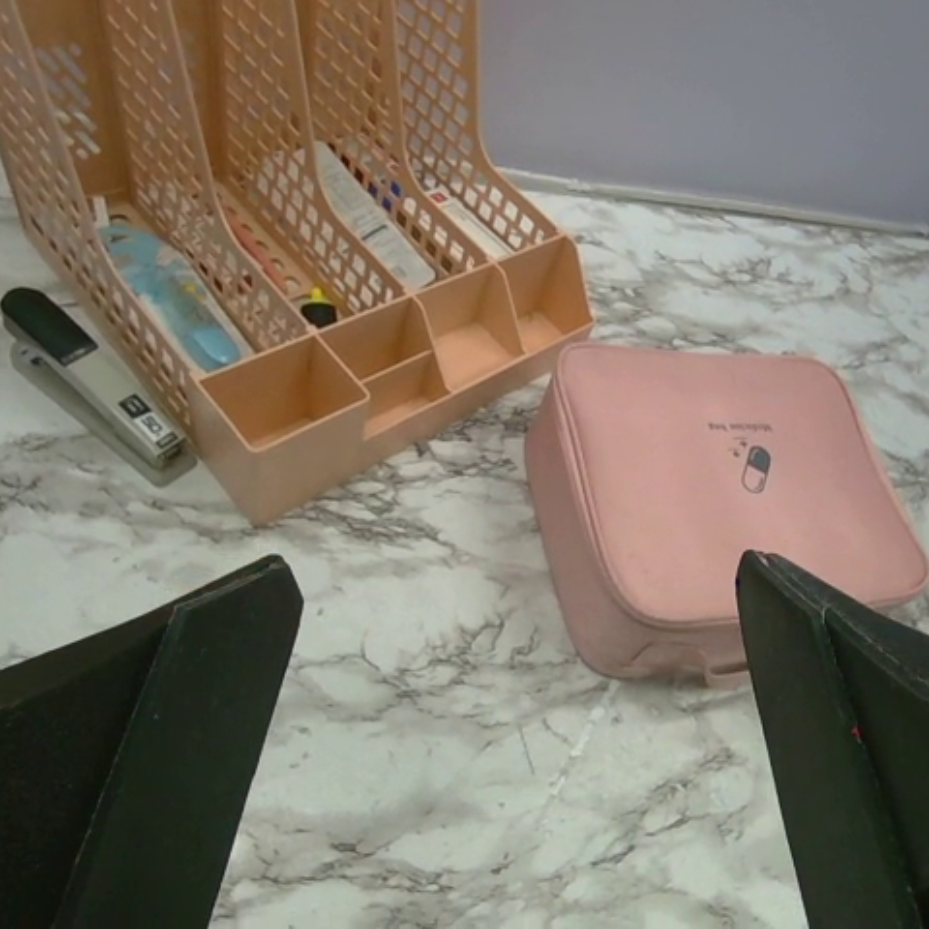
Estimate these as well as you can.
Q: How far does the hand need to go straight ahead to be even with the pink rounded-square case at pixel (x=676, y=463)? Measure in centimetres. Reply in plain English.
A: 24.7 centimetres from the fingertips.
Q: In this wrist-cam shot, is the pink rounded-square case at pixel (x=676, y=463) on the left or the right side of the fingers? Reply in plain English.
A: I'd say right.
